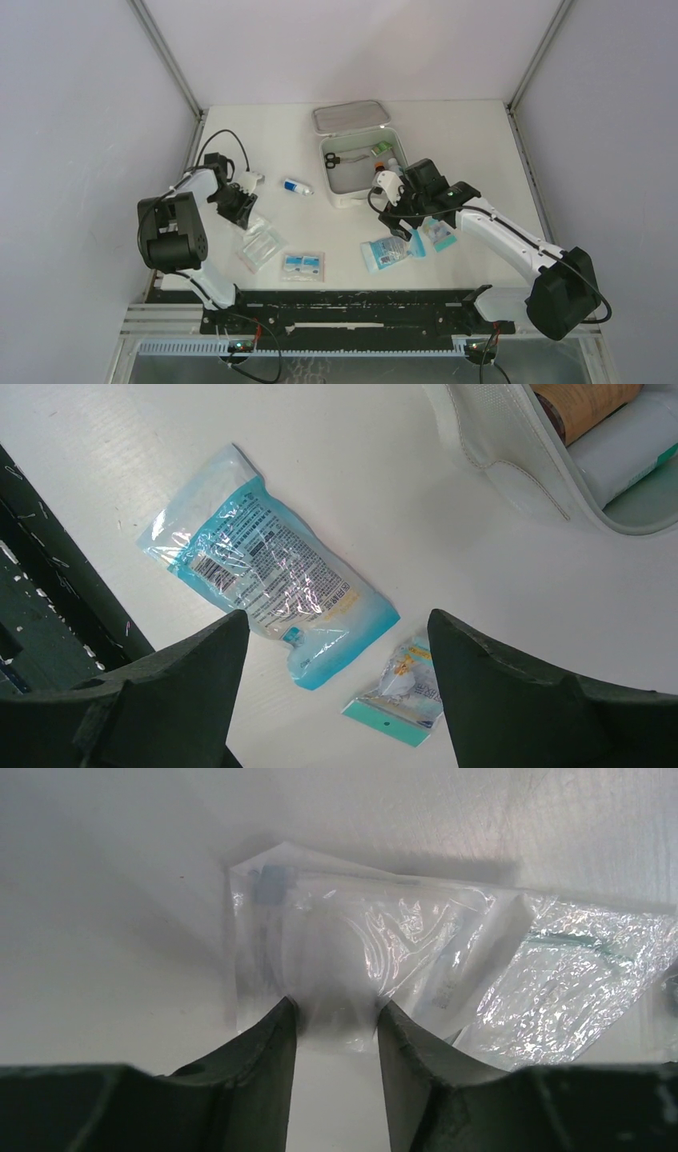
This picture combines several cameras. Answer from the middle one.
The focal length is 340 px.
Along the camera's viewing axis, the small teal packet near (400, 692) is 10.4 inches out.
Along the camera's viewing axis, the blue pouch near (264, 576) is 9.3 inches out.
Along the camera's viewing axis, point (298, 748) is 11.5 inches out.
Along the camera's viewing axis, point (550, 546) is 10.2 inches out.
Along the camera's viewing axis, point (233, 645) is 5.0 inches out.
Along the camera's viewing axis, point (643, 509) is 7.6 inches out.
